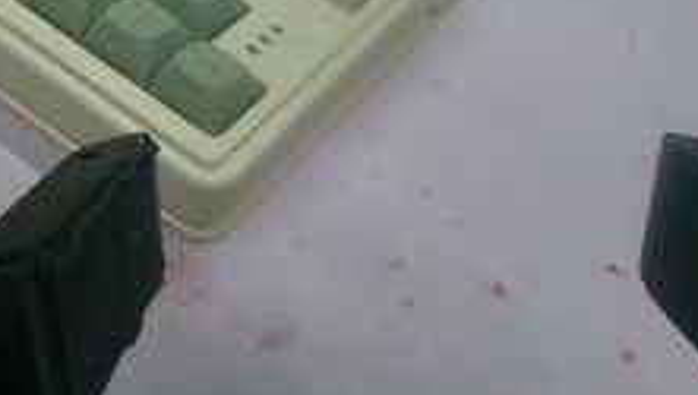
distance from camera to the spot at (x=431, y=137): 20cm
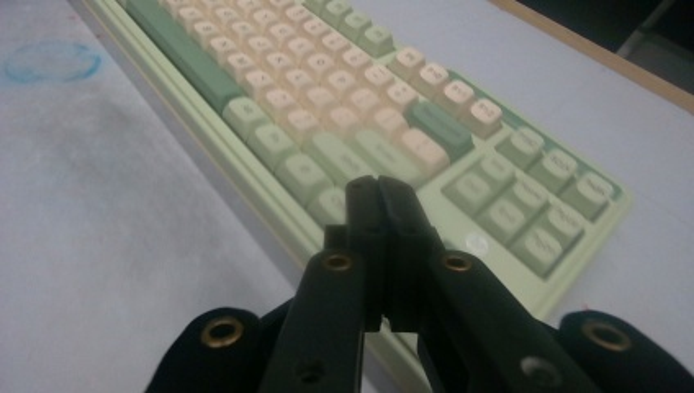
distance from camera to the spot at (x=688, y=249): 21cm
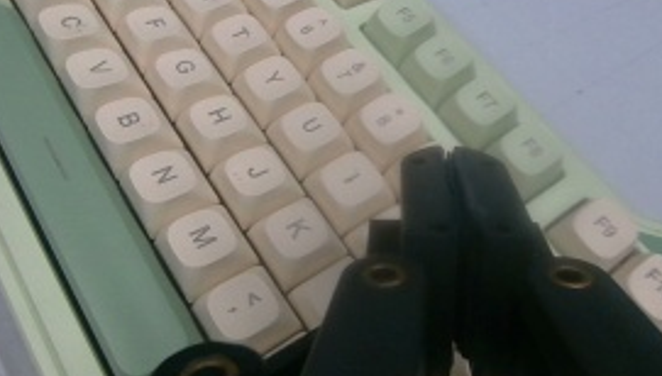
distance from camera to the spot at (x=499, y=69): 21cm
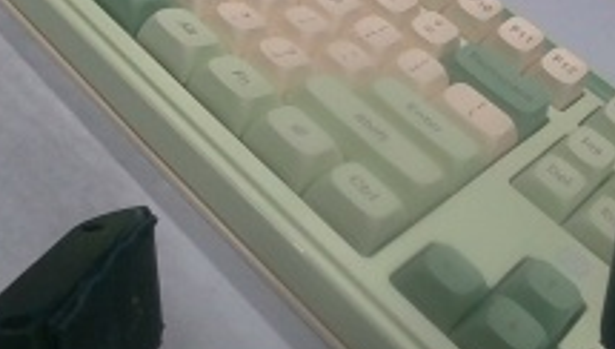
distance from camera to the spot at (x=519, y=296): 15cm
